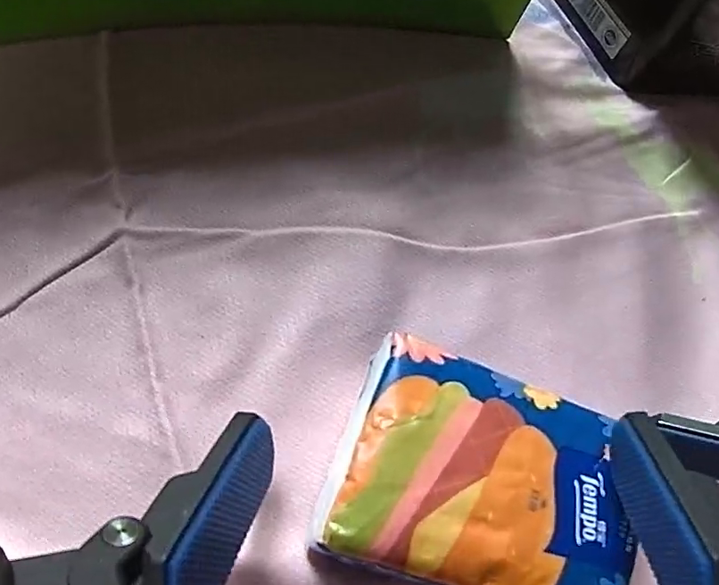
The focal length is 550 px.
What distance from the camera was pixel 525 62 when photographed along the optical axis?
0.215 meters

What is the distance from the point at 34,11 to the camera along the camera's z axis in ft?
0.520

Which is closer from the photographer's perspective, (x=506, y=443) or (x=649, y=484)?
(x=649, y=484)

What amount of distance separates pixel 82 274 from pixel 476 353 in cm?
11.4

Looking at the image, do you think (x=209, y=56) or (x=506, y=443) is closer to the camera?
(x=506, y=443)

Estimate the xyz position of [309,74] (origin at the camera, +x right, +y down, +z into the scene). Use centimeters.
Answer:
(-2.0, -7.8, 18.6)

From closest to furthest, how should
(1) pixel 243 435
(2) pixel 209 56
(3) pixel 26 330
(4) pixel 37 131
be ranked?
(1) pixel 243 435
(3) pixel 26 330
(4) pixel 37 131
(2) pixel 209 56

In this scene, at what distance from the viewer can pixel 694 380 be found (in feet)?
0.521

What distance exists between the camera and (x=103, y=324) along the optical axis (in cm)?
13.5

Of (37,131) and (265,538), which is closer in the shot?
(265,538)

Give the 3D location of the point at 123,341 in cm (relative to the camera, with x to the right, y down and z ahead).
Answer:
(-6.3, 1.3, 13.4)

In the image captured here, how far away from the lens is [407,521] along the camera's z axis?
0.102 meters

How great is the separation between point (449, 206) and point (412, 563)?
111 millimetres

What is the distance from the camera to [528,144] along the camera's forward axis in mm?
192

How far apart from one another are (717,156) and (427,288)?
177 millimetres

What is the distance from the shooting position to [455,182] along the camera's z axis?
0.177 meters

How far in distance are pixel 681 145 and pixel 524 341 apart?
14.4cm

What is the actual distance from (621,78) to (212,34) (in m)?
0.186

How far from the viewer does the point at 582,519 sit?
10.6cm

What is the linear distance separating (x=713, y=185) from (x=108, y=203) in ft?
0.800

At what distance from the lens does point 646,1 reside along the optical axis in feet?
0.643

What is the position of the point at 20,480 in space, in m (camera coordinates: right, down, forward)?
(-0.087, 0.047, 0.113)

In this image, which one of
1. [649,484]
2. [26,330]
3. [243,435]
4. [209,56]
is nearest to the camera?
[649,484]
